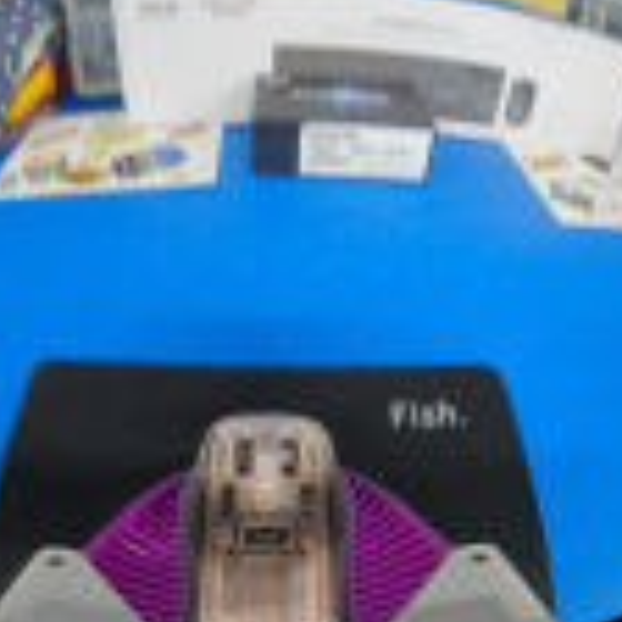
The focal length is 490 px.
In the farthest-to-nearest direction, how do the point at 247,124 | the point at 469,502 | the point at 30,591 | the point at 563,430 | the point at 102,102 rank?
the point at 102,102 → the point at 247,124 → the point at 563,430 → the point at 469,502 → the point at 30,591

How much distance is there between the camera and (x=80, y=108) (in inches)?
18.29

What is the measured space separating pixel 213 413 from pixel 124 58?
1.114 ft

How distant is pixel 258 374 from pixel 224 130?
0.916 feet

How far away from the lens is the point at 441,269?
12.69 inches

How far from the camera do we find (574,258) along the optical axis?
13.47 inches

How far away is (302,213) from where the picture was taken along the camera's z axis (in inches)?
13.87

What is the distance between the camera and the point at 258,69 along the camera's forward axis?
39.9 cm

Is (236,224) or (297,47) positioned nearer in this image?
(236,224)

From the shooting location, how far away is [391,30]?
37.4 cm

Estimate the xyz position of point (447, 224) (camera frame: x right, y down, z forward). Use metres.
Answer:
(0.104, -0.064, 0.355)

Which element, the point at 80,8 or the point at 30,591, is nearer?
the point at 30,591

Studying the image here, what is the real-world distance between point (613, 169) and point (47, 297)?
0.568 metres

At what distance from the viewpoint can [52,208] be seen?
0.343 meters

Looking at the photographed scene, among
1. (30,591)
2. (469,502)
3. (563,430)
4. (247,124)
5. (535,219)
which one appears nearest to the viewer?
(30,591)

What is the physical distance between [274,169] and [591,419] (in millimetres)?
291

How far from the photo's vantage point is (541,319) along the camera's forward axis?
0.296 metres

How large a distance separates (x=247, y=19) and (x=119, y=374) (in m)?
0.315

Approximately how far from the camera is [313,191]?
1.222 ft

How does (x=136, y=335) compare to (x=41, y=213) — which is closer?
(x=136, y=335)

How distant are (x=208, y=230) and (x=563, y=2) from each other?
39.3 cm

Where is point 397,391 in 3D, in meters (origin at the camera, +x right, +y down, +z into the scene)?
(0.046, 0.042, 0.251)

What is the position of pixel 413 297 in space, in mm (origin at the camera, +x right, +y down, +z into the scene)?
(65, -8, 303)
